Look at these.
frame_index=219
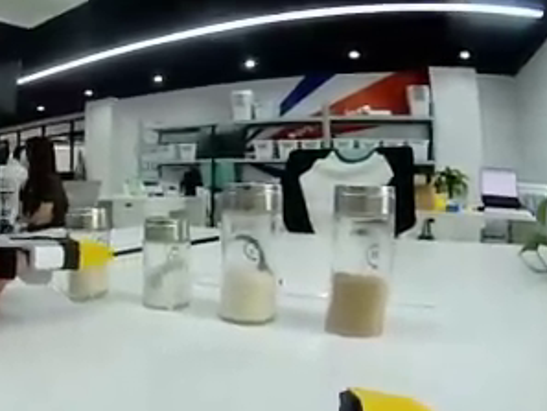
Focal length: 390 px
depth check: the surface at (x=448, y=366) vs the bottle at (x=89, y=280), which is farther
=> The bottle at (x=89, y=280).
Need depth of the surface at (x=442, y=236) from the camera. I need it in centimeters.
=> 259cm.
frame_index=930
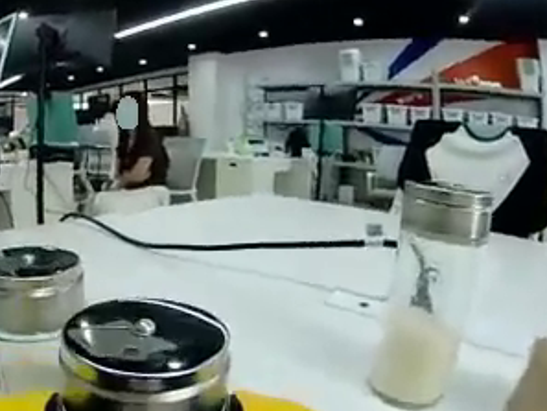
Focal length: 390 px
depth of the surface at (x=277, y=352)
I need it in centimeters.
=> 25cm.
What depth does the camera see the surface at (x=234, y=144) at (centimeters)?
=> 405cm.
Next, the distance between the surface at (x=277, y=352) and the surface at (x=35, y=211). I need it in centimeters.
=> 191cm.
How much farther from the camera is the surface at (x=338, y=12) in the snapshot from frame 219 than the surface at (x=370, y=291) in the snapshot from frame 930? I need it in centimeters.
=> 307cm.
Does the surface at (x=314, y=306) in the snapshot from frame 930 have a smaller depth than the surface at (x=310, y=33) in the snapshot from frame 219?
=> Yes.
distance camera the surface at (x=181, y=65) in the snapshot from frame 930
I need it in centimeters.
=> 548cm.
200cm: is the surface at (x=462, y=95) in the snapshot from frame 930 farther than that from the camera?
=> Yes.
